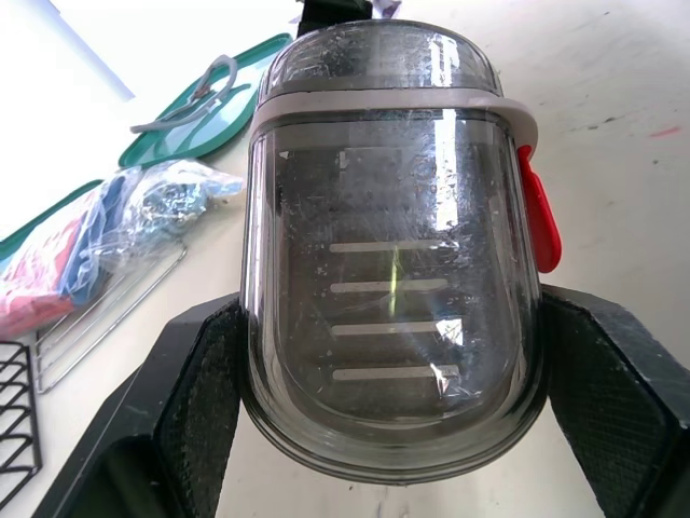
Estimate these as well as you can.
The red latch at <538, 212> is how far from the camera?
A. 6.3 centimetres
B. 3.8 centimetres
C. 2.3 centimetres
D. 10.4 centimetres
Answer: D
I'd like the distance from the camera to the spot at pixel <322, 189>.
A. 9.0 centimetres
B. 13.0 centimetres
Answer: A
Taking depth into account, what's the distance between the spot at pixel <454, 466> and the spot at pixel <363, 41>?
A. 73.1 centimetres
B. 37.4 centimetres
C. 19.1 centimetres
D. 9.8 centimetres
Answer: D
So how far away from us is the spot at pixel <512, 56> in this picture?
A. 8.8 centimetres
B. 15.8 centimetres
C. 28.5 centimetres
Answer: C
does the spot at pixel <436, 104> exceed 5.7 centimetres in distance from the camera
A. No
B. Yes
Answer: B
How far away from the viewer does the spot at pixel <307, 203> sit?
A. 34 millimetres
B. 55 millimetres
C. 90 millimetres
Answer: C
